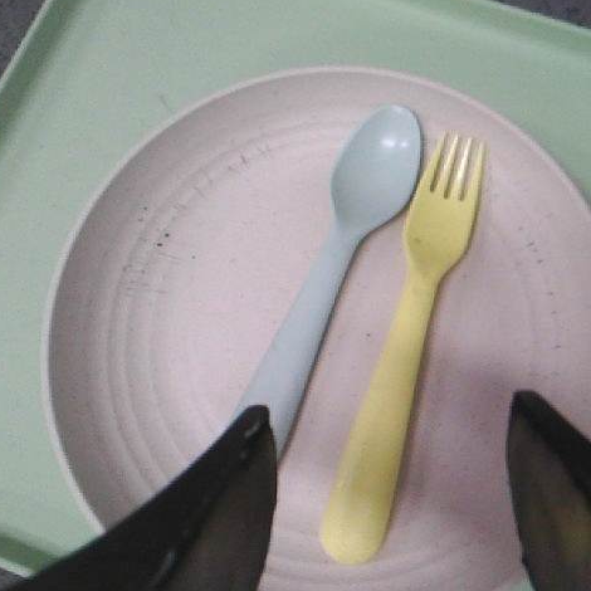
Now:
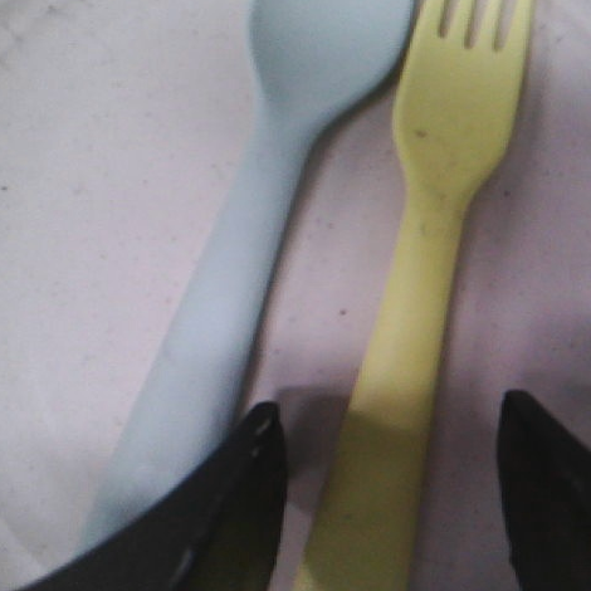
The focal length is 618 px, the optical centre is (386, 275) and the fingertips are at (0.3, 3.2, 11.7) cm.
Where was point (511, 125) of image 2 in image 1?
[467, 239]
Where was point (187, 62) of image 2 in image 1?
[296, 197]
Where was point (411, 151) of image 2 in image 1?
[412, 249]
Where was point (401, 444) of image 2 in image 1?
[399, 406]
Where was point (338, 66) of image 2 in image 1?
[376, 203]
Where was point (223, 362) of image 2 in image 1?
[303, 355]
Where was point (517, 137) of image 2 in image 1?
[471, 246]
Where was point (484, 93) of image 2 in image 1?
[453, 221]
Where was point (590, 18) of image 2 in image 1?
[512, 186]
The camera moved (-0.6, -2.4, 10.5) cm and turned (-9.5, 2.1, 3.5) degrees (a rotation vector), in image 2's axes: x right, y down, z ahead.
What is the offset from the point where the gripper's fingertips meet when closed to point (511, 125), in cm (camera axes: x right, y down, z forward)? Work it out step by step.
Same point in image 1: (467, 239)
Lens distortion: small
Without the rotation = (467, 239) rotated by (9.5, -2.1, -3.5) degrees = (440, 130)
Shift in x = 440 - 511 = -71 px
Pixels from centre = 440 - 386 = 54 px
Depth = (focal length · move right - pixels from centre · move ahead) / shift = (618 · (-0.6) - 54 · 10.5) / (-71) = (-370.8 - 567) / (-71) = -937.8 / (-71) = 13.2 cm
Right of the camera = (x - centre x) · depth / focal length = (511 - 386) · 13.2 / 618 = 2.7 cm
Down from the camera = (y - centre y) · depth / focal length = (125 - 275) · 13.2 / 618 = -3.2 cm
Offset = (right, down, depth) - fingertips = (2.7, -3.2, 13.2) - (0.3, 3.2, 11.7) = (2.4, -6.4, 1.5) cm
Between the fingers? no
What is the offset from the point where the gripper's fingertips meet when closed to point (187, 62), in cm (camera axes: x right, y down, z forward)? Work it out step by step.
Same point in image 1: (296, 197)
Lens distortion: small
Without the rotation = (296, 197) rotated by (9.5, -2.1, -3.5) degrees = (261, 96)
Shift in x = 261 - 187 = 74 px
Pixels from centre = 261 - 386 = -125 px
Depth = (focal length · move right - pixels from centre · move ahead) / shift = (618 · (-0.6) - (-125) · 10.5) / 74 = (-370.8 - (-1312.5)) / 74 = 941.7 / 74 = 12.7 cm
Right of the camera = (x - centre x) · depth / focal length = (187 - 386) · 12.7 / 618 = -4.1 cm
Down from the camera = (y - centre y) · depth / focal length = (62 - 275) · 12.7 / 618 = -4.4 cm
Offset = (right, down, depth) - fingertips = (-4.1, -4.4, 12.7) - (0.3, 3.2, 11.7) = (-4.4, -7.6, 1.0) cm
Between the fingers? no
